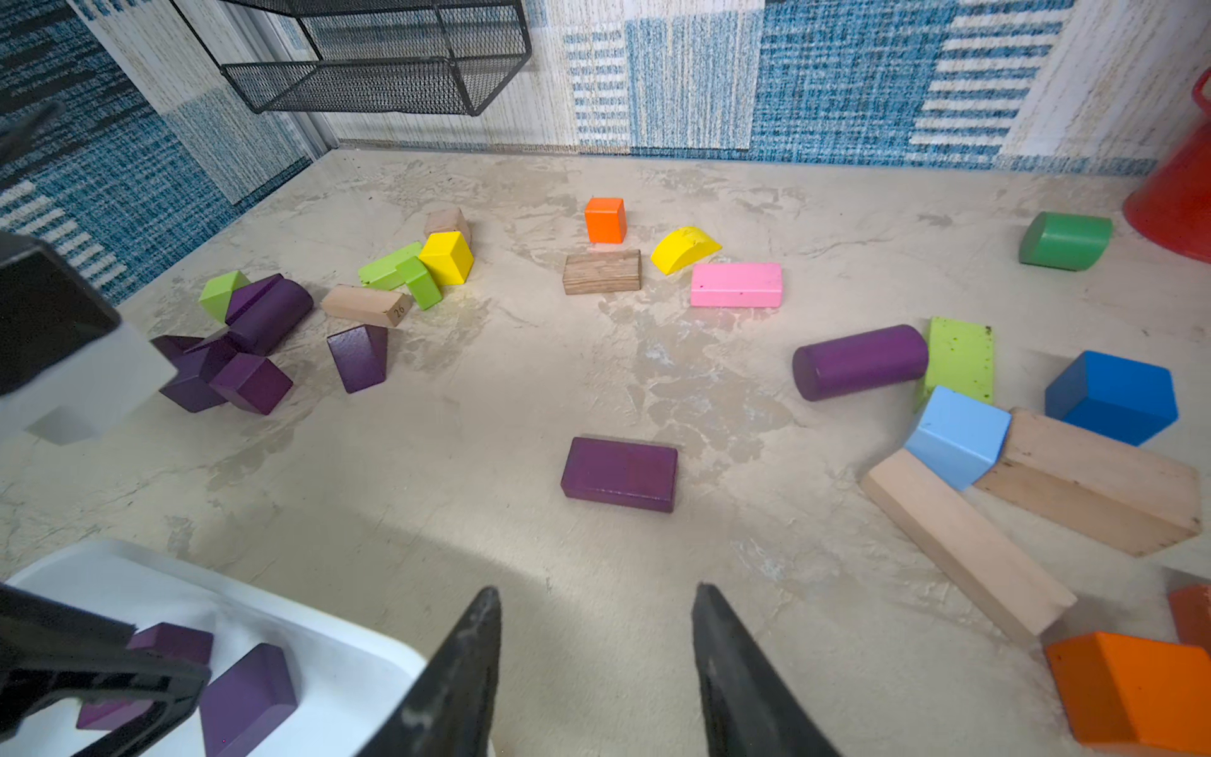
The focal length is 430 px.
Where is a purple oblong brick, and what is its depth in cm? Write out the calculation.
Location: (618, 472)
Endpoints: (566, 464), (676, 480)
Size in pixels = sqrt((676 - 566)^2 + (480 - 464)^2) = 111 px
Real size: about 6.0 cm
Distance from the camera = focal length * real size / size in pixels = 430 * 6.0 / 111 = 23.2 cm
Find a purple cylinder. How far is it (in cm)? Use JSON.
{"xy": [858, 361], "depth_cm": 22.9}
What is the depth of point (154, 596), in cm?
21.0
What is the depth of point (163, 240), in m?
0.531
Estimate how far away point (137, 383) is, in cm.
12.5
